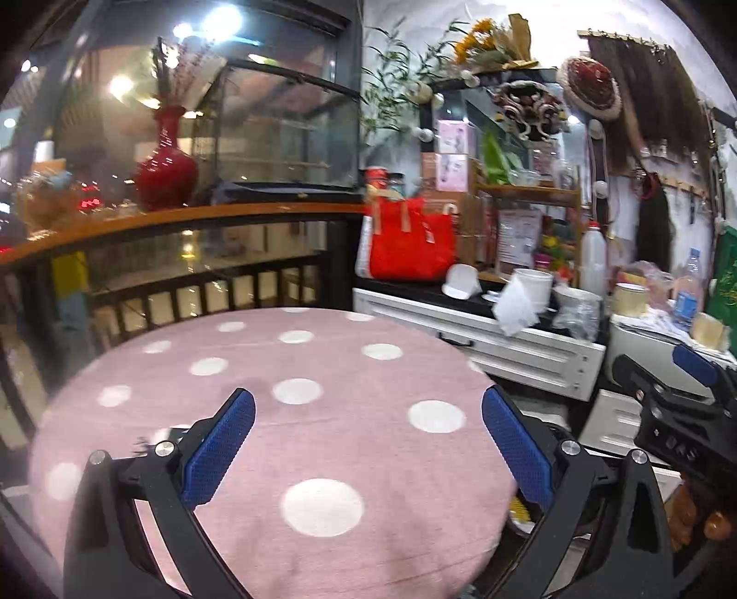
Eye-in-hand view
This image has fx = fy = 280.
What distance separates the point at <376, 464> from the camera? about 10.1 in
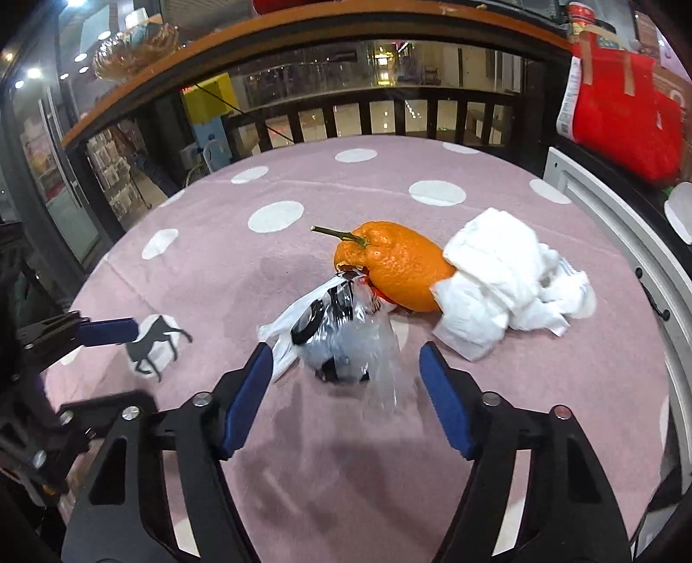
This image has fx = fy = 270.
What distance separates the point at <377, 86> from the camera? about 32.7 in
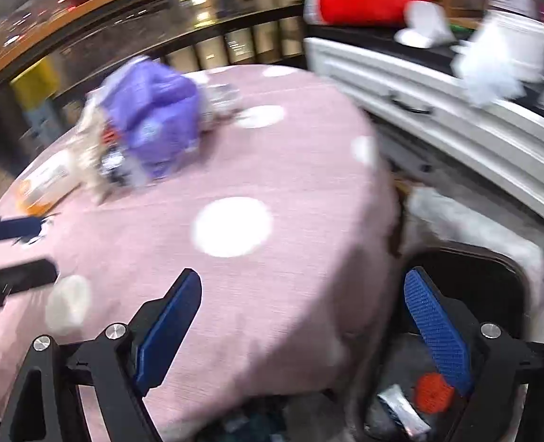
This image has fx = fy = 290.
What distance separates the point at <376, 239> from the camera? about 9.8 in
